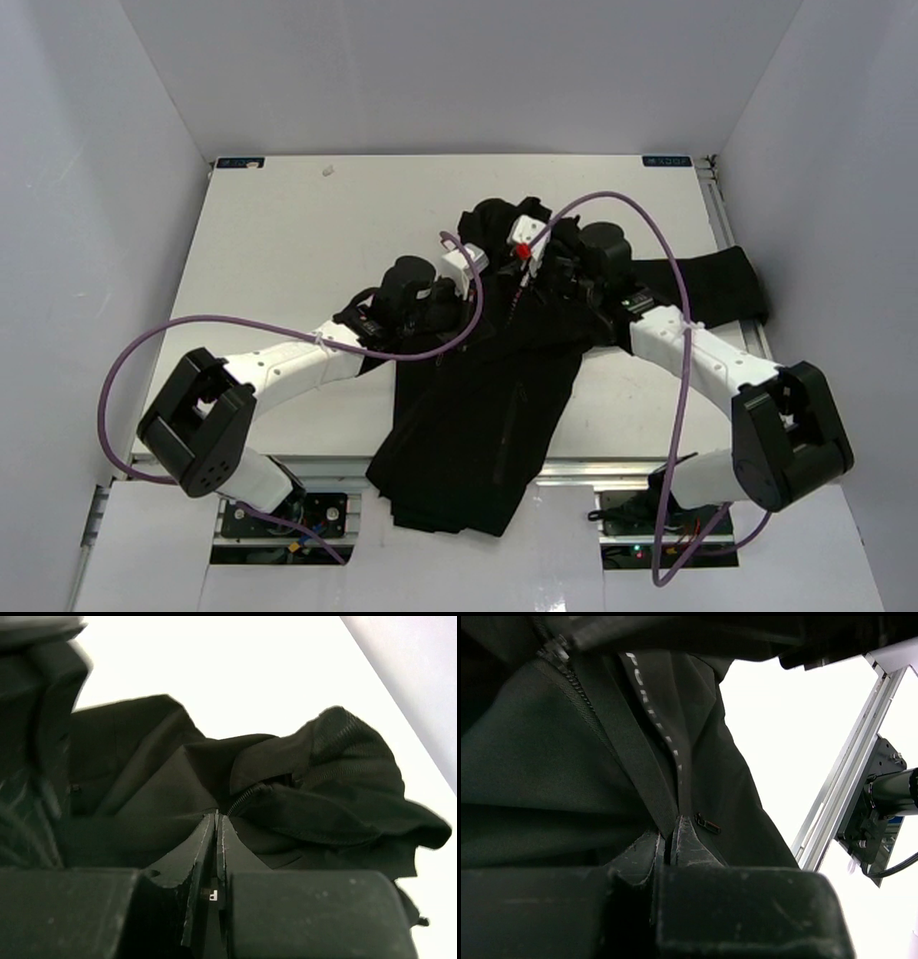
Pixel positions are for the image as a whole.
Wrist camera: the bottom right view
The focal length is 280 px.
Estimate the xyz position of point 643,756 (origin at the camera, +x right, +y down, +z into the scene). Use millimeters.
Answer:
(-17, -14, 115)

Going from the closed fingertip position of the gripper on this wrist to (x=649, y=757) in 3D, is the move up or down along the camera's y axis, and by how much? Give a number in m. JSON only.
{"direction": "up", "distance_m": 0.030}

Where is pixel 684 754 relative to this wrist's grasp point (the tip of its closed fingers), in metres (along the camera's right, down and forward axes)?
(0.006, -0.037, 0.007)

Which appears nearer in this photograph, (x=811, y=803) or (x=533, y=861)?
(x=533, y=861)

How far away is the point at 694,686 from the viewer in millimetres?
217

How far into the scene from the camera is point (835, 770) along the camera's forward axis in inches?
15.88

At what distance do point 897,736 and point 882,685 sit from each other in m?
0.097

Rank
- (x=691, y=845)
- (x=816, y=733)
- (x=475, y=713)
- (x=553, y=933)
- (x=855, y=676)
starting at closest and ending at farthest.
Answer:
(x=553, y=933) < (x=691, y=845) < (x=475, y=713) < (x=816, y=733) < (x=855, y=676)

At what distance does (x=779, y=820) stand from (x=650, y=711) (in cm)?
25.2

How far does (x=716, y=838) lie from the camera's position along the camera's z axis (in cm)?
26.1

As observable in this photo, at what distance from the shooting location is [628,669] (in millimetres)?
129

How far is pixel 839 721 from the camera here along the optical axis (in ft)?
1.384

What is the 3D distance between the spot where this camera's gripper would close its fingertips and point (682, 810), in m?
0.007

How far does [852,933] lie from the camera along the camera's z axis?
36.0cm

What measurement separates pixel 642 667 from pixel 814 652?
0.260 feet

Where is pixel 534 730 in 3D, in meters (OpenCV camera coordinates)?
(-0.062, -0.025, 0.115)

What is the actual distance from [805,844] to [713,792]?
0.168 metres

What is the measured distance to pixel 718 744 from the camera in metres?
0.271

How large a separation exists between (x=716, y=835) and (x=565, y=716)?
7.15 inches

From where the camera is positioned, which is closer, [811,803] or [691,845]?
[691,845]

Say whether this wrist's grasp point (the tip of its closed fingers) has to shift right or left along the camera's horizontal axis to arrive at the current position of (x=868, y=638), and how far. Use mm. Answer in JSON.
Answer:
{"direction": "right", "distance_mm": 66}

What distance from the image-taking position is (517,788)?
0.396ft

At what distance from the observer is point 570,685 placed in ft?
0.350

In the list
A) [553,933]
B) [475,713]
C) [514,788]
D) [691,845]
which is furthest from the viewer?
[475,713]

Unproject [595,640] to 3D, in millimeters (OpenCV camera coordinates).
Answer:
(-28, -47, 88)

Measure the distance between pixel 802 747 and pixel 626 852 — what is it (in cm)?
34.5

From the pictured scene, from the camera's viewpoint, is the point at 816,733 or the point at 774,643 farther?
the point at 816,733
